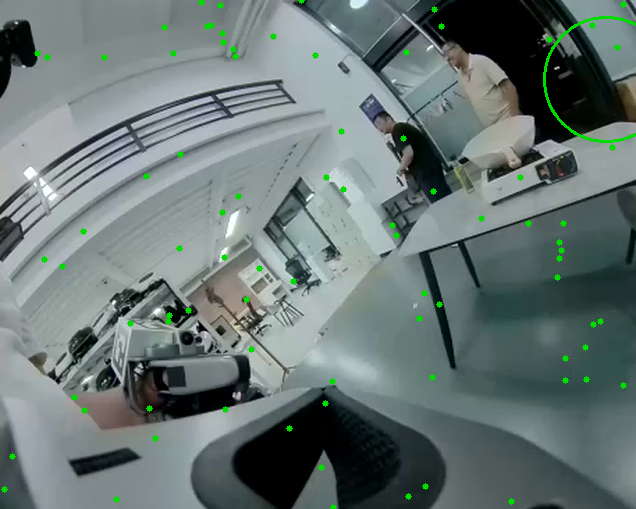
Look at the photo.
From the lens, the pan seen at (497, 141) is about 60 centimetres away.
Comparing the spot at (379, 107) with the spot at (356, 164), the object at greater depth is the spot at (356, 164).
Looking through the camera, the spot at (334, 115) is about 311 centimetres away.
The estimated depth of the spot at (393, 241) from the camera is 361 centimetres.
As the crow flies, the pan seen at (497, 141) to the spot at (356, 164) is 310 centimetres.
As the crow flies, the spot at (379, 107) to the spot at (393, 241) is 212 centimetres.
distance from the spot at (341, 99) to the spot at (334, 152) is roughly 88 centimetres
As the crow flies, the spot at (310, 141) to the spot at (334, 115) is 65 centimetres.
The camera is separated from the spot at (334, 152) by 354 centimetres.
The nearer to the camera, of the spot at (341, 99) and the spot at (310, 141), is the spot at (341, 99).
